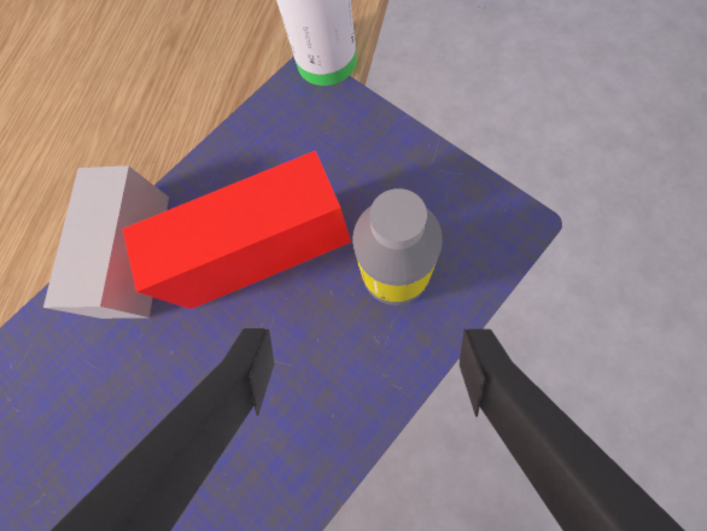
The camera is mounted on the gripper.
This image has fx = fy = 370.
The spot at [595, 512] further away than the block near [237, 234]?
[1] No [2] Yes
[1]
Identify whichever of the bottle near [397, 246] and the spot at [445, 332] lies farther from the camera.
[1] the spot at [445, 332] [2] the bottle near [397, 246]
[1]
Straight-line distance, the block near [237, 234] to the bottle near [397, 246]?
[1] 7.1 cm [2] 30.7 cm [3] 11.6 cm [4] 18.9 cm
[3]
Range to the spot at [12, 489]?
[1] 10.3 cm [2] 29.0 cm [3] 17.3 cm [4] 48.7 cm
[2]
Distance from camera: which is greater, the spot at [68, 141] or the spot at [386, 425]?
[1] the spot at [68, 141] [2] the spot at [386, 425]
[1]
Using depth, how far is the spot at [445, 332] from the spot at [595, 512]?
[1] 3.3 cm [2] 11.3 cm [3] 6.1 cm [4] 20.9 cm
[4]
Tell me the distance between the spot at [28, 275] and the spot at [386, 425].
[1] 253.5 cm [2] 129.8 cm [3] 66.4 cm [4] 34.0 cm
[4]
